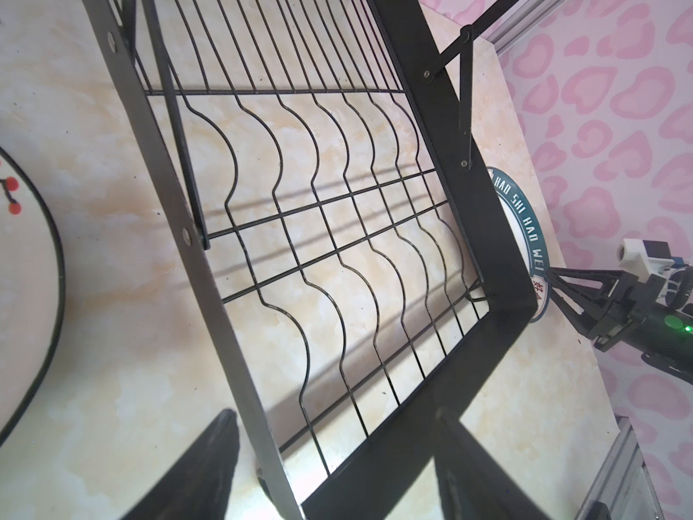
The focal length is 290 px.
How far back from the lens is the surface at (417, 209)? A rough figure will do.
That's 32 cm.

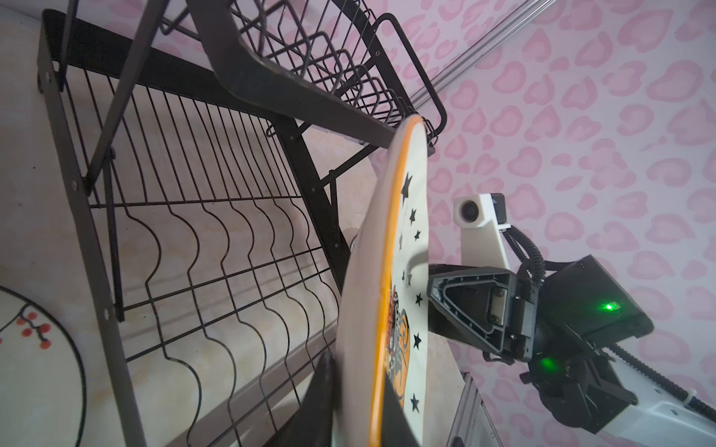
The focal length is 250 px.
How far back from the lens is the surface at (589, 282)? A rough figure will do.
That's 23 cm.

